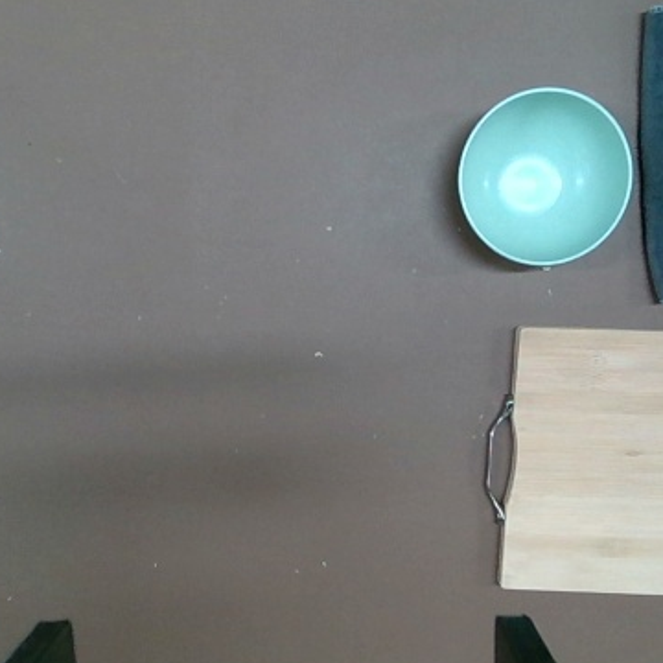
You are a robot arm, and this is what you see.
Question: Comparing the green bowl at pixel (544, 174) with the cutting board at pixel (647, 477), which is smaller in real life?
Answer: the green bowl

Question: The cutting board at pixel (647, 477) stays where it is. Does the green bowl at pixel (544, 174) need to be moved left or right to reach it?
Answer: right

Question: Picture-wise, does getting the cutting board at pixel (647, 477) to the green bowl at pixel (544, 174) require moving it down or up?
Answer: up

